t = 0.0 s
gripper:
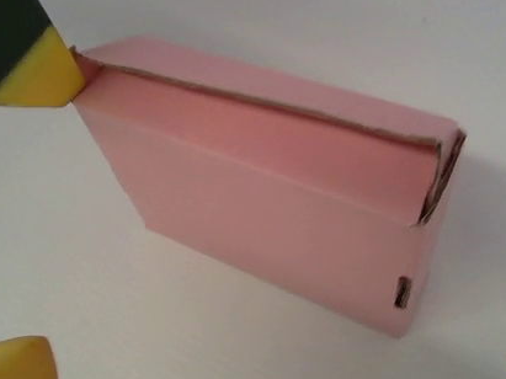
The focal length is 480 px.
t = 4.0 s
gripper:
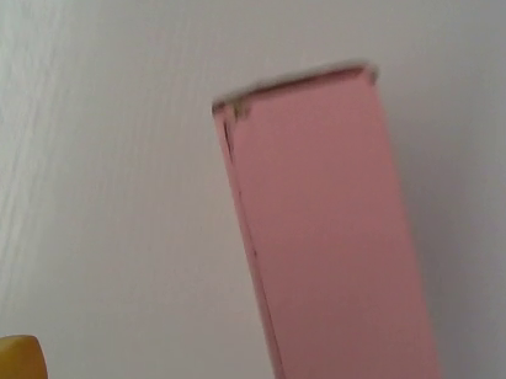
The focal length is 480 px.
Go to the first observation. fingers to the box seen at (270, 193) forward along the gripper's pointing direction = 3 inches
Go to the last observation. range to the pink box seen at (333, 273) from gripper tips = 1 inch
